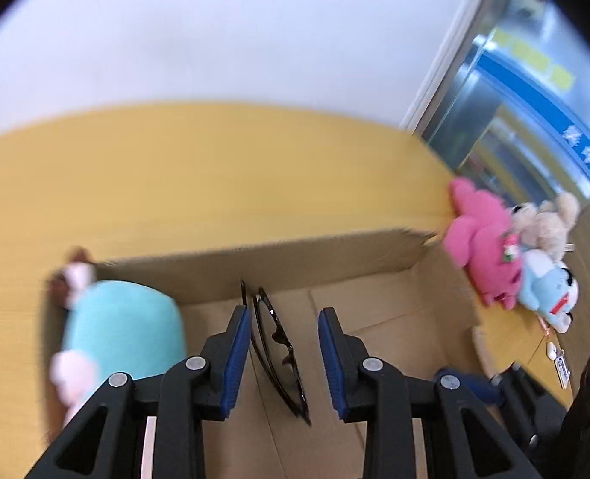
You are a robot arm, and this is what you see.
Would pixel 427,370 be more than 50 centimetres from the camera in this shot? No.
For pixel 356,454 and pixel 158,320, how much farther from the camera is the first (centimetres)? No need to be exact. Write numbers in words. Four centimetres.
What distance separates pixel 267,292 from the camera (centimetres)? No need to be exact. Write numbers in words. Twenty-eight centimetres.
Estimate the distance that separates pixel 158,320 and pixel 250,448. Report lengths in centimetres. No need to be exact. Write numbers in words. Fifteen centimetres.
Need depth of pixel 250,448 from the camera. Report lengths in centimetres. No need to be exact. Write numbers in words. Eighteen centimetres.
